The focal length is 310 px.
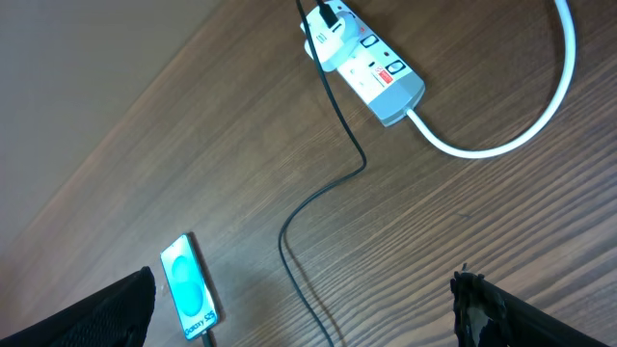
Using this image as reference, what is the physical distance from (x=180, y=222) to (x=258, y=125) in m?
0.206

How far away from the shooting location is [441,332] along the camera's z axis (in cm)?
31.4

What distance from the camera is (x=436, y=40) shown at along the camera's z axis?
38.0 centimetres

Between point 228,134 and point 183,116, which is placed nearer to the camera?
point 228,134

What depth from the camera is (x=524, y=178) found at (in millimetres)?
308

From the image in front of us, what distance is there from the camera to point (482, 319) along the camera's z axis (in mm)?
82

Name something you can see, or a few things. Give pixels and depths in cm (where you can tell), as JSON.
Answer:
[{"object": "red switch", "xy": [395, 66], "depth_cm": 37.4}, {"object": "black plug", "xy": [333, 14], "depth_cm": 37.3}, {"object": "white cord", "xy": [540, 126]}]

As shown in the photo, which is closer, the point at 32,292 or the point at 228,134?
the point at 228,134

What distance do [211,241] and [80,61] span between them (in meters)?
0.395

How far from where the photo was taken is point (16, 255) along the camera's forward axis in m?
0.739

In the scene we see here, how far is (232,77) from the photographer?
1.733ft

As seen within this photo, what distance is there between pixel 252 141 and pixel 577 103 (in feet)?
1.280

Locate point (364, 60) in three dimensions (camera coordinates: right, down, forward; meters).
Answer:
(0.074, -0.140, 0.390)

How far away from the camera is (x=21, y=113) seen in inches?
21.81

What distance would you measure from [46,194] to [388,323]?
0.785 m

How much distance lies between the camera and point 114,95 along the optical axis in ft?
2.021

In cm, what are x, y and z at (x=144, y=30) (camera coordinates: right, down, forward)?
(-28.9, -25.5, 55.5)
